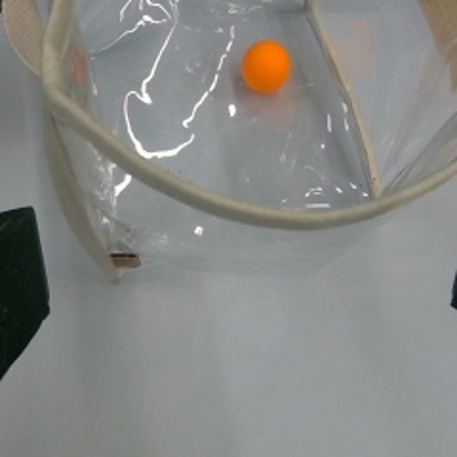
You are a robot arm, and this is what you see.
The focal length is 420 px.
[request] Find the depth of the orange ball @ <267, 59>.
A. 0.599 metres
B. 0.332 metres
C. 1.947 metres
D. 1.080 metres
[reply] B
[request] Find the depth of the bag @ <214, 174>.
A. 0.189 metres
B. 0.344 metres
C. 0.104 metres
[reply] B
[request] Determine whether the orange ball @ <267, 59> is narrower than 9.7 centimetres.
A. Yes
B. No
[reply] A
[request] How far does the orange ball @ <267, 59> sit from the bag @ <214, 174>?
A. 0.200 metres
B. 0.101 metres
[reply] B
